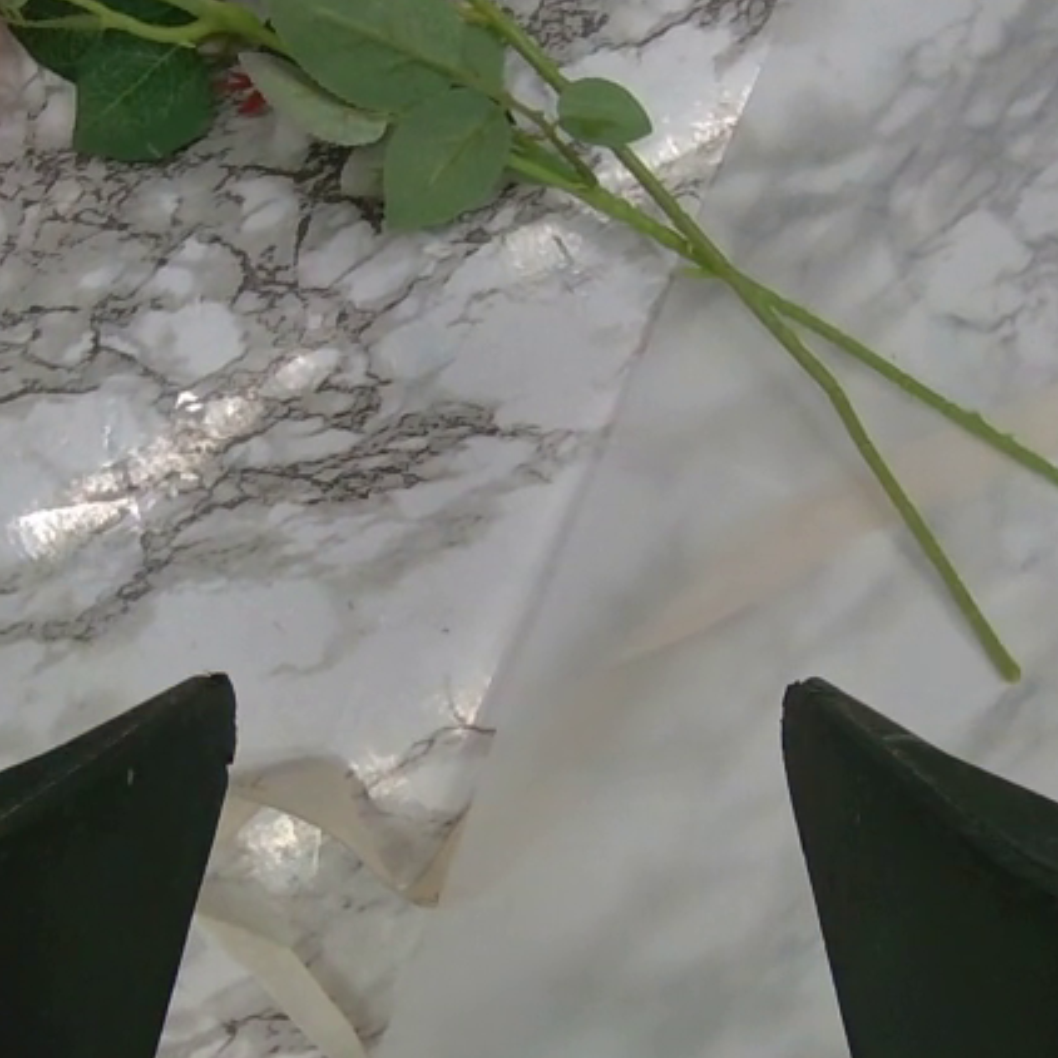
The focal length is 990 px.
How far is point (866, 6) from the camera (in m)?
0.324
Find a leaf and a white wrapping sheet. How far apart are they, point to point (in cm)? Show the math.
Leaf: at (452, 139), depth ~ 26.4 cm
White wrapping sheet: at (1054, 176), depth ~ 34.8 cm
Gap across the image ~ 20.9 cm
Depth gap = 34.8 - 26.4 = 8.4 cm
Distance = sqrt(gap across the image**2 + depth gap**2) = sqrt(20.9**2 + 8.4**2) = 22.5 cm
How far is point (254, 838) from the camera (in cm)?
32.5
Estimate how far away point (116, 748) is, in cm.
11.2
